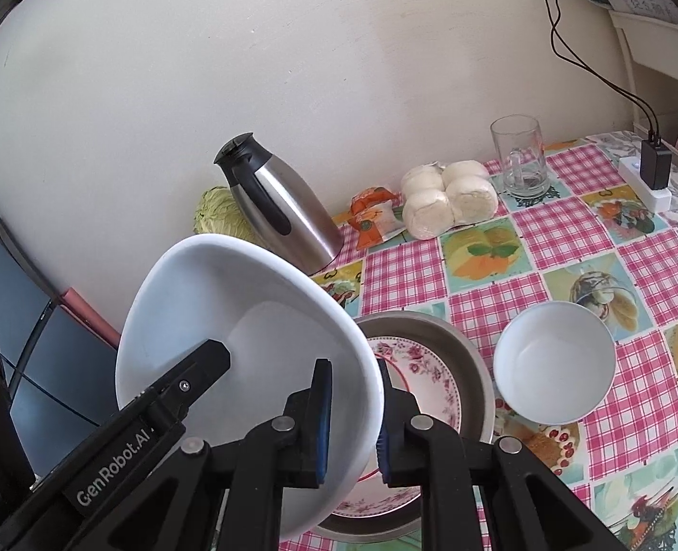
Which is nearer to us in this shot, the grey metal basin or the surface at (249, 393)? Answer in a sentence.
Weighing the grey metal basin against the surface at (249, 393) for camera distance, the nearer is the surface at (249, 393).
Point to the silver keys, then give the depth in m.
I don't see any silver keys in this image.
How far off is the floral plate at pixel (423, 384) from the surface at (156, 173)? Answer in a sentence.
Taking depth into account, the surface at (156, 173) and the floral plate at pixel (423, 384) are 0.776 meters apart.
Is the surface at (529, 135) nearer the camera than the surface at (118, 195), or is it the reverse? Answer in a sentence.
Measured from the camera, the closer of the surface at (529, 135) and the surface at (118, 195) is the surface at (529, 135).
